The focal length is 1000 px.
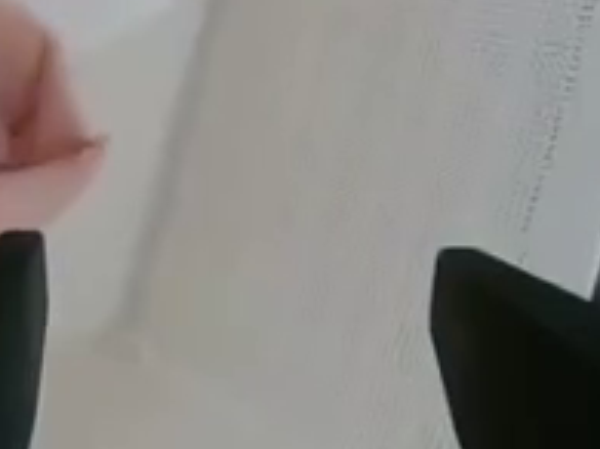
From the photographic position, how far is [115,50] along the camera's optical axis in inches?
17.78

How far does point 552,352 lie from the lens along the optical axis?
0.087m

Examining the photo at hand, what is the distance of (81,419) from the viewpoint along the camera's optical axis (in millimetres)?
421

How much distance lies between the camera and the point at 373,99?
44.3 centimetres

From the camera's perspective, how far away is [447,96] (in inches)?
16.71

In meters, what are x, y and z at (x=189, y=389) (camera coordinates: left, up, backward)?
(0.054, -0.078, -0.480)

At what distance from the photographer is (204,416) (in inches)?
18.40

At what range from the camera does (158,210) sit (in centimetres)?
49.8

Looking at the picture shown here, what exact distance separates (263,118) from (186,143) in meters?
0.046

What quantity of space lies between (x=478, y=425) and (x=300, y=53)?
37.8 centimetres

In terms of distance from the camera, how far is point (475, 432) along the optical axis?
0.102 m

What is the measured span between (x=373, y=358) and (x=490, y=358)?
0.340 meters

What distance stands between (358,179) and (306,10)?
85 millimetres

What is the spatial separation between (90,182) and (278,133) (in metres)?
0.091

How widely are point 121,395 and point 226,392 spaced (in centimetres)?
4.9

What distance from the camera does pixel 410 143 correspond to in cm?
43.3

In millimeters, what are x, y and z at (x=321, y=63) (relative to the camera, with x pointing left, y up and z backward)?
(-8, 74, -459)

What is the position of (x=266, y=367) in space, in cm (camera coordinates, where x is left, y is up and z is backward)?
(1.7, -6.4, -46.2)
